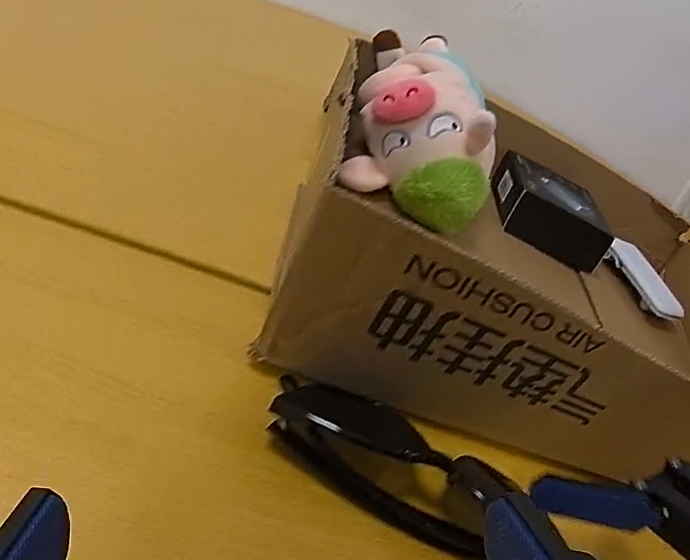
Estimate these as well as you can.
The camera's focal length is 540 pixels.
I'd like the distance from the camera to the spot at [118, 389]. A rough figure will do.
8 in
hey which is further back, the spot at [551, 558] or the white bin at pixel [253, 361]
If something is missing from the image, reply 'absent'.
absent
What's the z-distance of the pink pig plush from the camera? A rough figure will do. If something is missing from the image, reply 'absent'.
14 in
